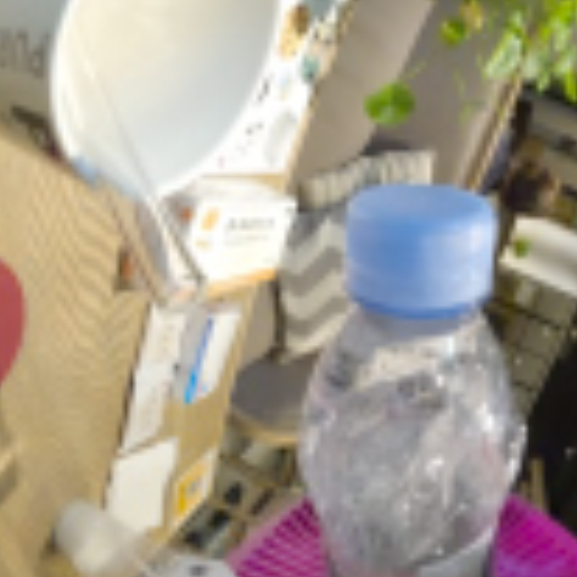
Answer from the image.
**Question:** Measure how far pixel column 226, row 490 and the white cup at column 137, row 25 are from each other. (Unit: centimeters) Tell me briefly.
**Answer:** 346.0 centimetres or so.

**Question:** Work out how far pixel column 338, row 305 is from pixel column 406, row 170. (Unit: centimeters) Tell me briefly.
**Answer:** Roughly 40.0 centimetres in a straight line.

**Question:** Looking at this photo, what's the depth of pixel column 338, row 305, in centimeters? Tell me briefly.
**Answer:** 123.6 centimetres.

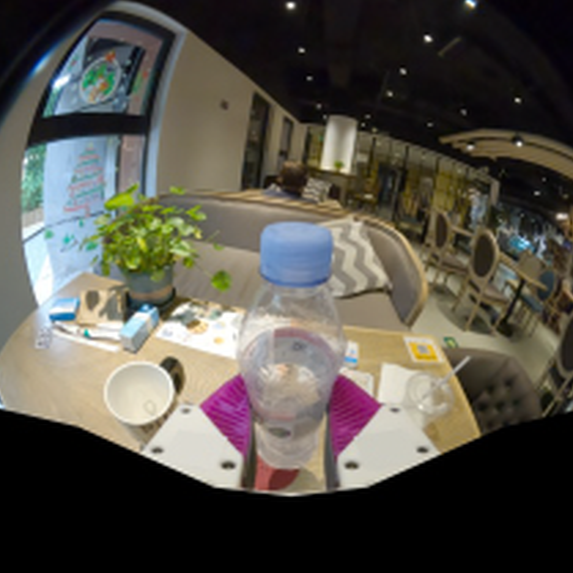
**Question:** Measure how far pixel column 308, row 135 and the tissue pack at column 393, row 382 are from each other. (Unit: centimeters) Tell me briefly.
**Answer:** 658.7 centimetres or so.

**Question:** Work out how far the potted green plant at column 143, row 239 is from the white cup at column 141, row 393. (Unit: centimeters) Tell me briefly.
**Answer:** Roughly 30.9 centimetres in a straight line.

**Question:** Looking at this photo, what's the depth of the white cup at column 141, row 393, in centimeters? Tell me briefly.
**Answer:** 24.5 centimetres.

